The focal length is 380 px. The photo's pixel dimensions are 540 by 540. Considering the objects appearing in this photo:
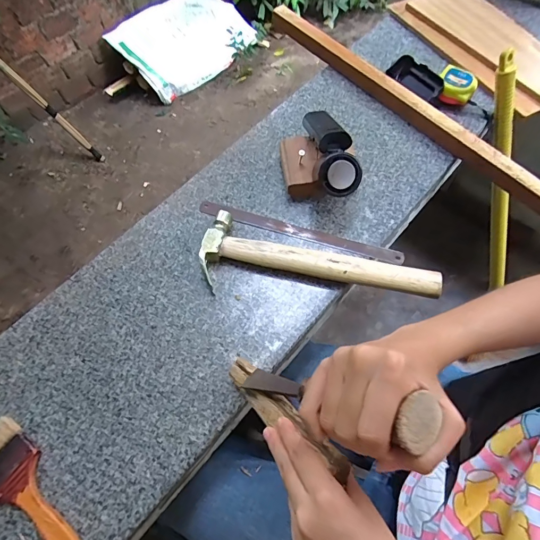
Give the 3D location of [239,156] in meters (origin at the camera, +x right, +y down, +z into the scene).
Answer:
(-0.050, -0.187, 0.620)

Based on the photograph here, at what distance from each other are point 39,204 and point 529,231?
6.571 ft

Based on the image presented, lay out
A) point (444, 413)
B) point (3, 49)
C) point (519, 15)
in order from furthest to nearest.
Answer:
1. point (3, 49)
2. point (519, 15)
3. point (444, 413)

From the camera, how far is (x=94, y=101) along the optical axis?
2126 millimetres

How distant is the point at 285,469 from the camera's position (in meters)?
0.292

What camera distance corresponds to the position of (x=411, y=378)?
0.764 feet

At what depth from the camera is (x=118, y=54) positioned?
2.047m

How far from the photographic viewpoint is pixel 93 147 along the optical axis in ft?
6.372

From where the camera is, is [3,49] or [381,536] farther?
[3,49]

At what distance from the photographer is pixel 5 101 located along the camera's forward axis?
1892 millimetres

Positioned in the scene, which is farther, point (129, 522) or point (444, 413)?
point (129, 522)

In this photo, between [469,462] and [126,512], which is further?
[126,512]

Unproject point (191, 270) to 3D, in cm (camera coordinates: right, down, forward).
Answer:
(-11.0, 0.0, 52.8)

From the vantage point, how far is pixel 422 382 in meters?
0.237

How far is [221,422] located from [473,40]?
2.598ft

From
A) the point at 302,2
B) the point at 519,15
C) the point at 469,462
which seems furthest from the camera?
the point at 302,2

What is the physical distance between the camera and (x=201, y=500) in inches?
18.67

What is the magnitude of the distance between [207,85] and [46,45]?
0.815 m

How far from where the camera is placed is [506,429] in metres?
0.348

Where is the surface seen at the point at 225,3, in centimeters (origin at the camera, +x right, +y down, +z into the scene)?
(-27.0, -160.3, 226.1)

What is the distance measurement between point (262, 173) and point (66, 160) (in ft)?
5.831

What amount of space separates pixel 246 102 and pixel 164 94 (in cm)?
45.6

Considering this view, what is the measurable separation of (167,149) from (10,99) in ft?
2.656
